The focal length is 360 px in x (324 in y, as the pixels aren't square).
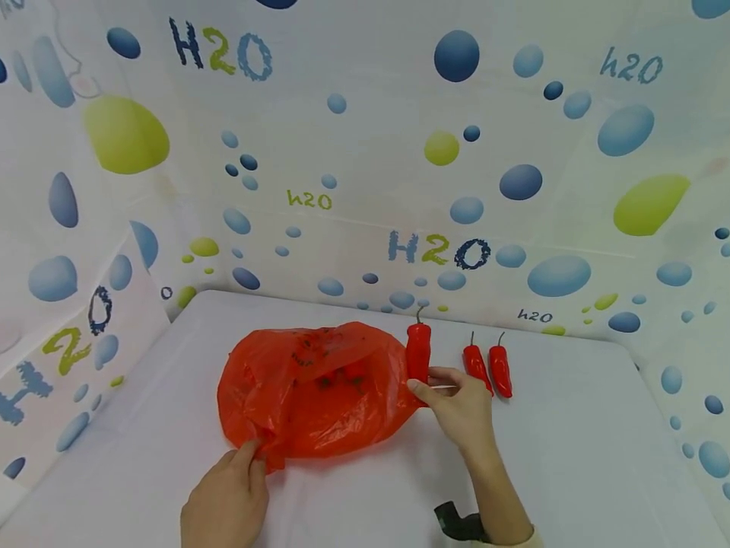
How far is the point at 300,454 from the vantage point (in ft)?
1.92

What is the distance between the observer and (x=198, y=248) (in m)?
0.82

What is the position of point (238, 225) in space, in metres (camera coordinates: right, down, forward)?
(-0.237, -0.103, 0.736)

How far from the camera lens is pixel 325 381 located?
656 millimetres

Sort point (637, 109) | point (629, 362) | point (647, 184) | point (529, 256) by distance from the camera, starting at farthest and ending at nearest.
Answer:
point (629, 362) → point (529, 256) → point (647, 184) → point (637, 109)

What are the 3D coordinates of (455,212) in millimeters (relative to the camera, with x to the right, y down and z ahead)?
(158, -119, 619)

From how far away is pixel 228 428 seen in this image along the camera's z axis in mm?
581

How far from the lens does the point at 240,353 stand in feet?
2.03

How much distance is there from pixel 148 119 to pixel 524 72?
56.5 centimetres

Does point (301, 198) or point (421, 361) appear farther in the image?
point (301, 198)

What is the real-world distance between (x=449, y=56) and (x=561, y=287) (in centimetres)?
53.1

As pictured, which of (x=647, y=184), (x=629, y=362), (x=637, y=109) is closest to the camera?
(x=637, y=109)

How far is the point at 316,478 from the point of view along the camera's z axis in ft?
1.83

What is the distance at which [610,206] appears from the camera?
1.846 feet

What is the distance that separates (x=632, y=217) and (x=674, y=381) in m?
0.38

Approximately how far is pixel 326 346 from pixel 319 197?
0.933 feet

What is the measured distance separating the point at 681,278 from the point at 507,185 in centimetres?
44.1

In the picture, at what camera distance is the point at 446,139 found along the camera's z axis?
52.9 cm

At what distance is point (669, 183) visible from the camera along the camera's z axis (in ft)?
1.70

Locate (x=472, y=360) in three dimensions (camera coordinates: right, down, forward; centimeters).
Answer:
(21.7, 19.4, 71.5)

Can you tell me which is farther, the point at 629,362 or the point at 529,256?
the point at 629,362

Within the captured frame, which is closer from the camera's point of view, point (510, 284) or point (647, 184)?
point (647, 184)

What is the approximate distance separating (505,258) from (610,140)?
11.07 inches
